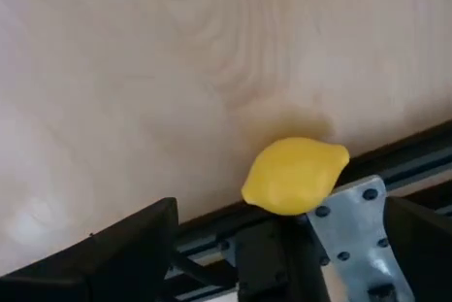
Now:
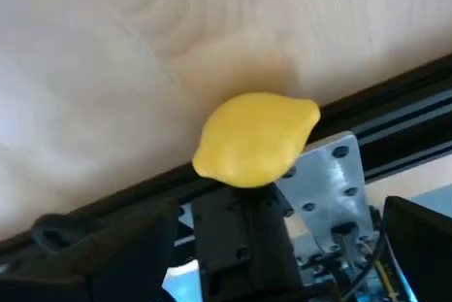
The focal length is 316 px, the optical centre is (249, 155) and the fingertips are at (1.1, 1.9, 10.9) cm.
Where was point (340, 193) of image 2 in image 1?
[373, 244]
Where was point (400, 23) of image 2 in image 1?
[413, 88]
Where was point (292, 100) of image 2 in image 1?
[325, 144]
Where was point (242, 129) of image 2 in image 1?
[286, 164]
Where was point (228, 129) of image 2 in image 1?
[272, 163]
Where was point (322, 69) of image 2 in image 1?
[352, 124]
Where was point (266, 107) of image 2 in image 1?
[303, 147]
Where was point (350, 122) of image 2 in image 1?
[378, 169]
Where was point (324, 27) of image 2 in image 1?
[352, 88]
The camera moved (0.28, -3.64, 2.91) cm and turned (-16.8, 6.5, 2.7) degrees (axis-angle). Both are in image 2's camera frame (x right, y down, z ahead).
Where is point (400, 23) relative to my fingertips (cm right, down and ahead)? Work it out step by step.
Same point in image 1: (413, 88)
Lens distortion: small
With the camera's turn undone = (413, 88) rotated by (16.8, -6.5, -2.7) degrees = (380, -19)
Shift in y = -19 - 23 = -42 px
Pixels from centre = -19 - 155 = -174 px
Depth = (focal length * move down - pixels from centre * move ahead) / shift = (316 * (-3.64) - (-174) * 2.91) / (-42) = (-1150.24 - (-506.34)) / (-42) = -643.9 / (-42) = 15.3 cm
Right of the camera = (x - centre x) * depth / focal length = (400 - 249) * 15.3 / 316 = 7.3 cm
Down from the camera = (y - centre y) * depth / focal length = (23 - 155) * 15.3 / 316 = -6.4 cm
Offset = (right, down, depth) - fingertips = (7.3, -6.4, 15.3) - (1.1, 1.9, 10.9) = (6.2, -8.3, 4.4) cm
Between the fingers? no
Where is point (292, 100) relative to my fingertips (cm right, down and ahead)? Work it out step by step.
Same point in image 1: (325, 144)
Lens distortion: small
With the camera's turn undone = (325, 144) rotated by (16.8, -6.5, -2.7) degrees = (288, 46)
Shift in y = 46 - 100 = -54 px
Pixels from centre = 46 - 155 = -109 px
Depth = (focal length * move down - pixels from centre * move ahead) / shift = (316 * (-3.64) - (-109) * 2.91) / (-54) = (-1150.24 - (-317.19)) / (-54) = -833.05 / (-54) = 15.4 cm
Right of the camera = (x - centre x) * depth / focal length = (292 - 249) * 15.4 / 316 = 2.1 cm
Down from the camera = (y - centre y) * depth / focal length = (100 - 155) * 15.4 / 316 = -2.7 cm
Offset = (right, down, depth) - fingertips = (2.1, -2.7, 15.4) - (1.1, 1.9, 10.9) = (1.0, -4.6, 4.5) cm
Between the fingers? no
